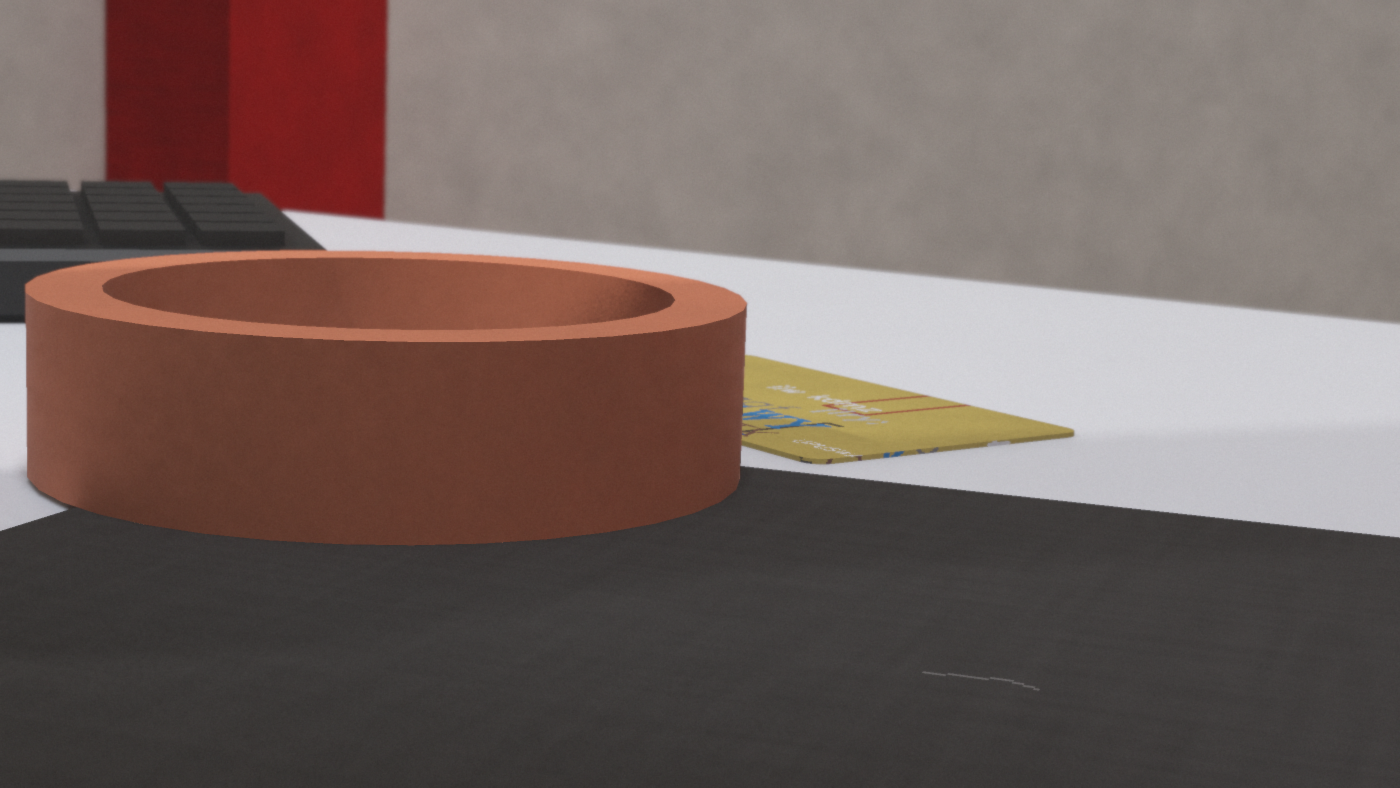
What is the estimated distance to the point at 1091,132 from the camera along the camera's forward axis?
95.54 inches

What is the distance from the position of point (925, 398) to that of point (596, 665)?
0.173 meters

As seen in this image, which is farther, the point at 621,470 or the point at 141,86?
the point at 141,86

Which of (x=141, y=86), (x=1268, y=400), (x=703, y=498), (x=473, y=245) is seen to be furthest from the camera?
(x=141, y=86)

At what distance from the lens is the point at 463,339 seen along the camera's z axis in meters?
0.280

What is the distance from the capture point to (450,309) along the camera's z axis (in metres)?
0.361

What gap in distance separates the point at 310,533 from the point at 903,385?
159 millimetres

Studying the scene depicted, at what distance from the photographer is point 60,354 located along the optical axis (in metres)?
0.293

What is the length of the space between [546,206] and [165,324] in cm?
211.5

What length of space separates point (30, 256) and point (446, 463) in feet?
0.639

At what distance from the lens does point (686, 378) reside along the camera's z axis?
29.8cm

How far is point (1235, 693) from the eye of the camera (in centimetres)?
23.2

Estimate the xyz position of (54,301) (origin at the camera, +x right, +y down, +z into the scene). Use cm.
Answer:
(-8.0, -1.2, 29.9)

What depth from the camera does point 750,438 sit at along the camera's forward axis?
14.01 inches

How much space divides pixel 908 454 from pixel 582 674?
0.129 metres

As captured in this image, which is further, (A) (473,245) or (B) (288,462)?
(A) (473,245)

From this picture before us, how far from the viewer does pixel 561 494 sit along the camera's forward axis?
28.6cm

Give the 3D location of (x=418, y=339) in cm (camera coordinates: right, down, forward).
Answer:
(-3.3, -0.6, 27.8)

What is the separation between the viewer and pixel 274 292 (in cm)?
35.4

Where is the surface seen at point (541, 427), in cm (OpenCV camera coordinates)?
(-1.9, 0.4, 28.3)

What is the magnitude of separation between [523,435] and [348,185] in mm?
2073

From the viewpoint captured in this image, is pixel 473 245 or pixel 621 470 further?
pixel 473 245

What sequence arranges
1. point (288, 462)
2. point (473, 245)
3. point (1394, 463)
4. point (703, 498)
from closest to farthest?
point (288, 462)
point (703, 498)
point (1394, 463)
point (473, 245)
